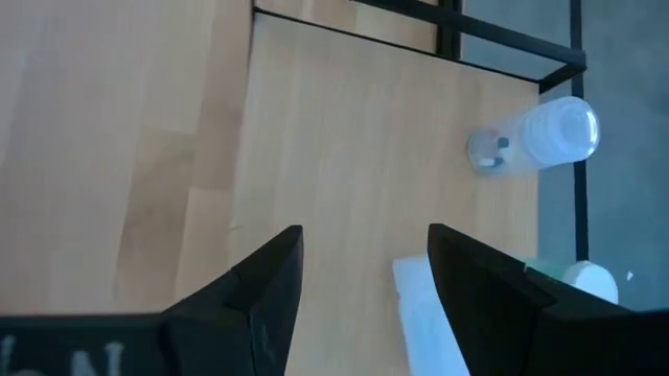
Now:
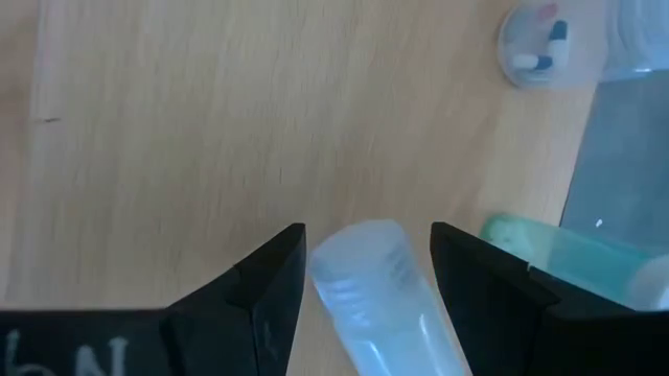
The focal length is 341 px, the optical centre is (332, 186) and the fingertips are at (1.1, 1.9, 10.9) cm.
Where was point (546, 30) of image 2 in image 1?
[495, 143]
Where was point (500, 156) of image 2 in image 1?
[484, 218]
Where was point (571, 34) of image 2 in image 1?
[511, 144]
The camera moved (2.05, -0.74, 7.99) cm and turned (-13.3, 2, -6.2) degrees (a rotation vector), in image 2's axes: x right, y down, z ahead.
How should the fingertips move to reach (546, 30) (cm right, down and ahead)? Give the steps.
In image 1: (495, 143)
Lens distortion: small
Without the rotation = (495, 143) rotated by (13.3, -2, 6.2) degrees = (497, 79)
Disparity in x = 497 − 546 = -49 px
Pixels from centre = 497 − 332 = 165 px
Depth = (focal length × move right − pixels from centre × move ahead) ÷ disparity = (341 × 2.05 − 165 × 7.99) ÷ (-49) = (699.05 − 1318.35) ÷ (-49) = -619.3 ÷ (-49) = 12.6 cm
Right of the camera ≈ 8.0 cm
Down from the camera ≈ -5.9 cm
Offset = (right, down, depth) − fingertips = (8.0, -5.9, 12.6) − (1.1, 1.9, 10.9) = (6.9, -7.8, 1.7) cm
Between the fingers? no
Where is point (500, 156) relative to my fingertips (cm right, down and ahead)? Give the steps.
In image 1: (484, 218)
Lens distortion: small
Without the rotation = (484, 218) rotated by (13.3, -2, 6.2) degrees = (470, 154)
Disparity in x = 470 − 500 = -30 px
Pixels from centre = 470 − 332 = 138 px
Depth = (focal length × move right − pixels from centre × move ahead) ÷ disparity = (341 × 2.05 − 138 × 7.99) ÷ (-30) = (699.05 − 1102.62) ÷ (-30) = -403.57 ÷ (-30) = 13.5 cm
Right of the camera = (x − centre x) × depth ÷ focal length = (500 − 332) × 13.5 ÷ 341 = 6.7 cm
Down from the camera = (y − centre y) × depth ÷ focal length = (156 − 186) × 13.5 ÷ 341 = -1.2 cm
Offset = (right, down, depth) − fingertips = (6.7, -1.2, 13.5) − (1.1, 1.9, 10.9) = (5.6, -3.1, 2.6) cm
Between the fingers? no
